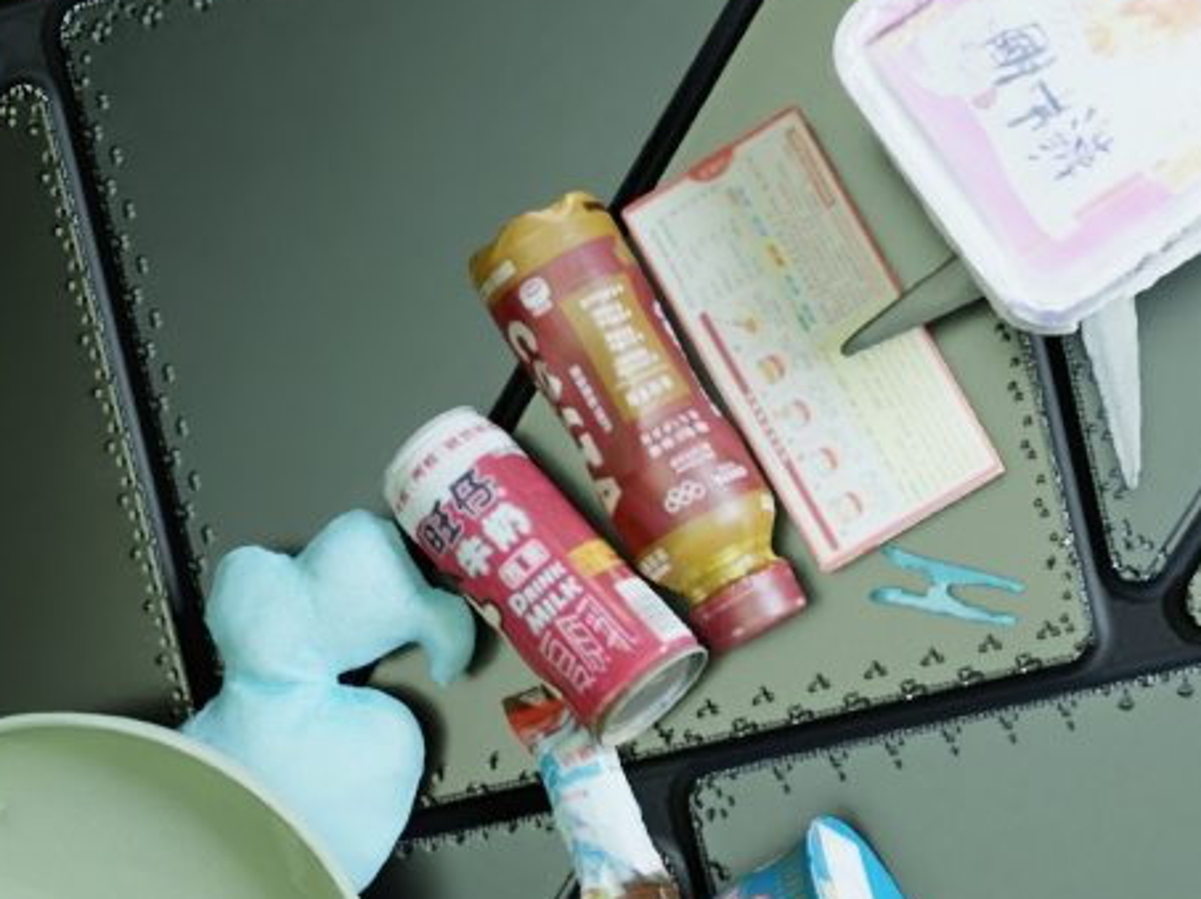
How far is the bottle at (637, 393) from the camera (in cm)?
90.8
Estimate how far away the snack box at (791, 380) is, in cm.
90.7
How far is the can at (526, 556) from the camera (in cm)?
91.5
